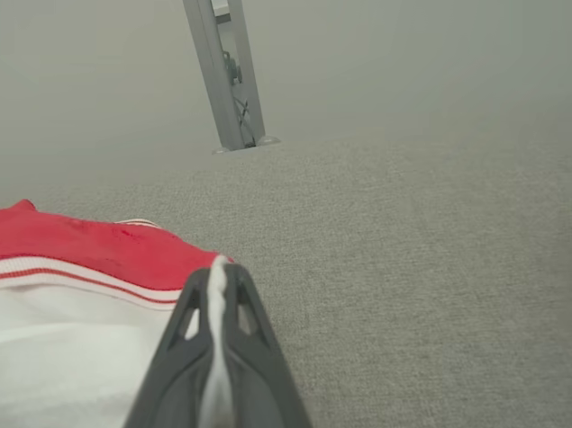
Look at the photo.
The distance between the camera and the spot at column 321, row 22 comes out to 0.615 m.
Seen from the camera, the spot at column 442, row 141 lies at a depth of 0.339 m.
Relative to the camera, the spot at column 312, row 377 sits at a depth of 0.177 m.
For the spot at column 524, row 359 versus the spot at column 155, row 70, closer to the camera is the spot at column 524, row 359.
From the lens, the spot at column 380, row 137 is about 0.370 m away.
The distance from the camera to the spot at column 354, row 425 is 0.159 m.
